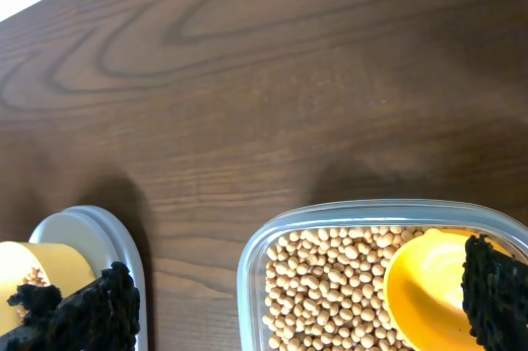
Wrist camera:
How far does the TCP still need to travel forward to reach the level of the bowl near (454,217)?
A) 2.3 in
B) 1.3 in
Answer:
A
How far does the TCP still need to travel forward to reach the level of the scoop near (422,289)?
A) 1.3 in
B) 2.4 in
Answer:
B
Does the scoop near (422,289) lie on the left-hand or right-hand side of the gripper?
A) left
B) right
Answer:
B
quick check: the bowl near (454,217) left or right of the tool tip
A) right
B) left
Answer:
A
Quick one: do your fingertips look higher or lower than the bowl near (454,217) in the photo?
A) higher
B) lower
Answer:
B
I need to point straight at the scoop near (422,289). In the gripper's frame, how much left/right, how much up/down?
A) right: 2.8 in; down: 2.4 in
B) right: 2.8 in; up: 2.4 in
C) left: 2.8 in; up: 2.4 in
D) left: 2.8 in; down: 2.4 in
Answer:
A
